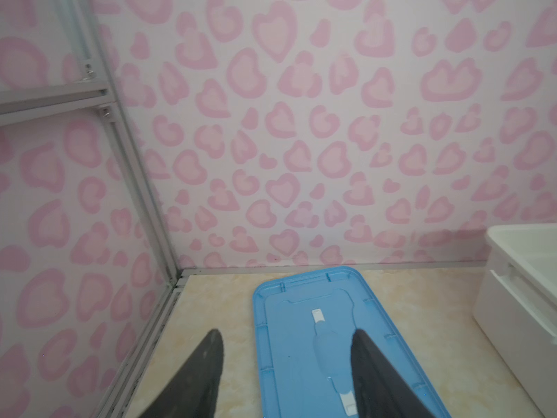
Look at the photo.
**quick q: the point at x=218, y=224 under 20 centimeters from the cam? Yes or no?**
No

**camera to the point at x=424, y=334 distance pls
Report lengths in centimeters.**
41.2

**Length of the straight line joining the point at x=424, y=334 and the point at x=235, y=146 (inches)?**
18.9

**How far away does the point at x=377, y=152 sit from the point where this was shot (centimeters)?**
46.2

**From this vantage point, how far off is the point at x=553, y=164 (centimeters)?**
45.3

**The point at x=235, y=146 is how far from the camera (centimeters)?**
46.9

